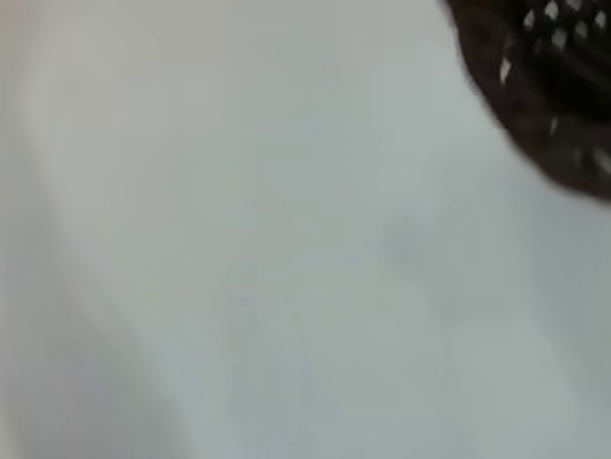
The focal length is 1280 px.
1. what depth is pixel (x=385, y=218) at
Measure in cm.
The depth is 46 centimeters.
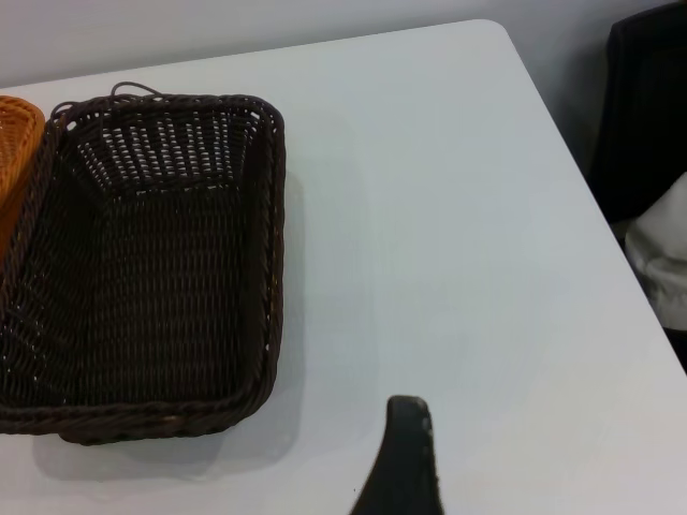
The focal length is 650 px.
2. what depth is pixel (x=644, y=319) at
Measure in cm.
The depth is 53 centimeters.
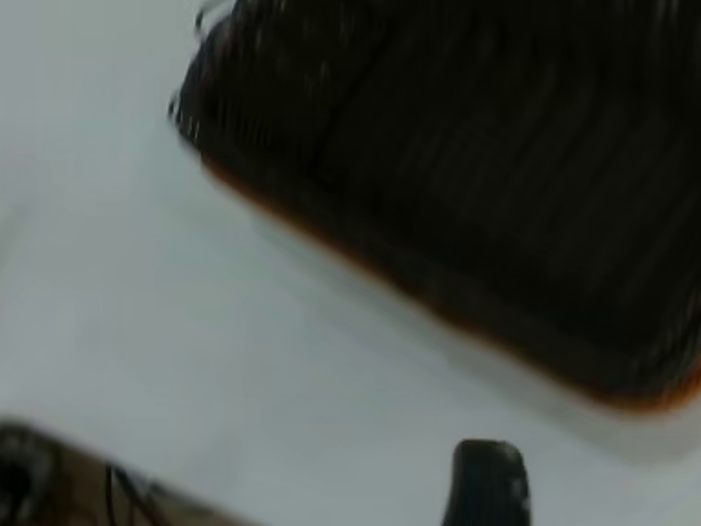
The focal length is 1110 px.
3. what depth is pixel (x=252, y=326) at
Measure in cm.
The depth is 67 centimeters.
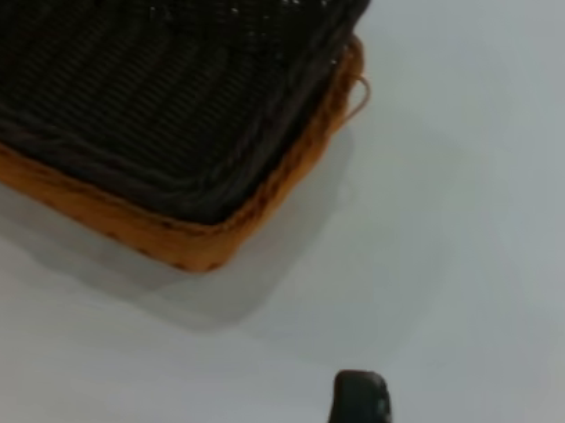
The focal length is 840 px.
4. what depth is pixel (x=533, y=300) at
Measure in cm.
The depth is 54 centimeters.
